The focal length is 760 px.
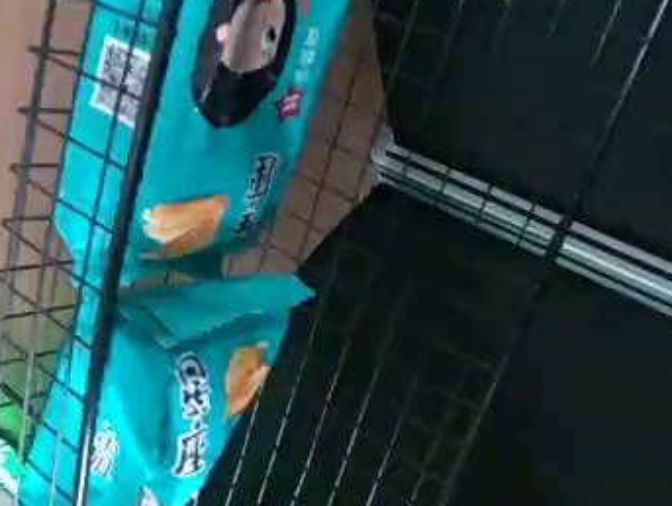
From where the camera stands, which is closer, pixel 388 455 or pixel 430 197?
pixel 388 455

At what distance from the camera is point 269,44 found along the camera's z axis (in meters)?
0.157

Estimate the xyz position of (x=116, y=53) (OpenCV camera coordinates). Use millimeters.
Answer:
(-44, -40, 152)

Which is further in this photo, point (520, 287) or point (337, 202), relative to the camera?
point (337, 202)

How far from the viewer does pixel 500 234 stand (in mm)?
918

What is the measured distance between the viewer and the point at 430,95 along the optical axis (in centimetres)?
90.0

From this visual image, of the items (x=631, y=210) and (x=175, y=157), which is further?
(x=631, y=210)

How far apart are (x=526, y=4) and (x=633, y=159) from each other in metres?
0.190

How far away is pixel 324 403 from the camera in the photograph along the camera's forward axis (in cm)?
89.3

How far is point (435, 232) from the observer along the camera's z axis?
0.947m

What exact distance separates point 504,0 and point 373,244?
1.097ft

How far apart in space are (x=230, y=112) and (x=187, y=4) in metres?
0.027

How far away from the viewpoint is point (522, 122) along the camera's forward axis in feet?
2.762

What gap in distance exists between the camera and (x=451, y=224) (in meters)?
0.945

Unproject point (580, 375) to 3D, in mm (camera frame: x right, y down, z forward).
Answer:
(262, 132, 821)

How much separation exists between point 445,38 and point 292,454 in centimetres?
49.4

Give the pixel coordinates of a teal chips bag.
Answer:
(165,422)

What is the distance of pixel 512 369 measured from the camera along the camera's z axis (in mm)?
844
